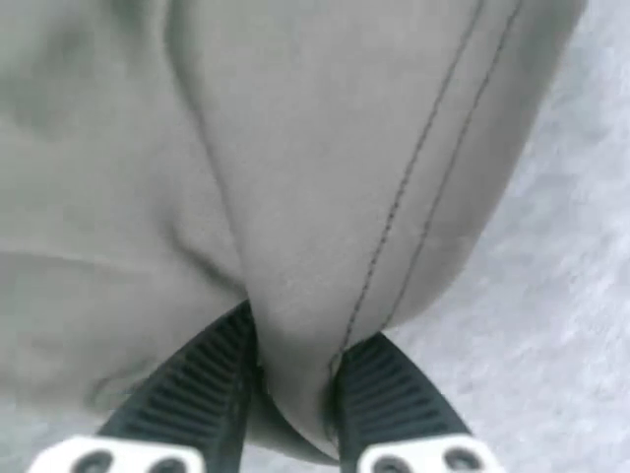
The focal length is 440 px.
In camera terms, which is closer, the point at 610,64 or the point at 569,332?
the point at 610,64

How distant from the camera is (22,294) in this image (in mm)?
142

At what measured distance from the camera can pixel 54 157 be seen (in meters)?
0.133

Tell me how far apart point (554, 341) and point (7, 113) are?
0.227m

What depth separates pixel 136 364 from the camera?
15.5 centimetres

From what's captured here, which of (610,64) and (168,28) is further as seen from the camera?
(610,64)

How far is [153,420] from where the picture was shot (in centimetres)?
8.2

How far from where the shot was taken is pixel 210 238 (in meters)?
0.147

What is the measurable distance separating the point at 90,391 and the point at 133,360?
0.058 ft

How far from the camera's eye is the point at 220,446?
3.17 inches

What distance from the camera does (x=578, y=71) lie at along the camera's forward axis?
0.532ft

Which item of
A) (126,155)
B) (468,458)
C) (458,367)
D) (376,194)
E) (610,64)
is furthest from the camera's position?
(458,367)

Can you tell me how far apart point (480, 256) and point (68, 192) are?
150 mm

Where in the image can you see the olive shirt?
[325,176]

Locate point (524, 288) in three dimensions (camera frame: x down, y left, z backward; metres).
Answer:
(0.022, -0.086, -0.191)

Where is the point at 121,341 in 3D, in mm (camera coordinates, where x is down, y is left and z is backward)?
(35, 69, -152)

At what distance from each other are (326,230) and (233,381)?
4.4 centimetres

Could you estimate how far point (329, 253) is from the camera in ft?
0.381
